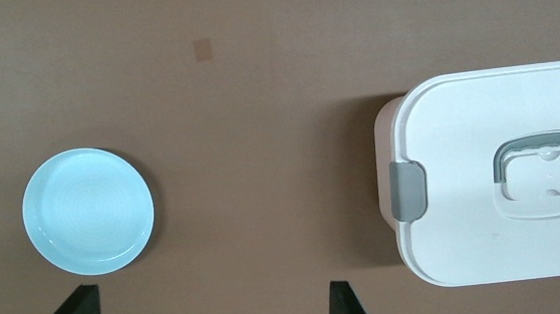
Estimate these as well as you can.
### I'd like to know the width of the blue plate. [millimetres]
187

### If I'm looking through this camera, how far away is the blue plate, in millimetres?
566

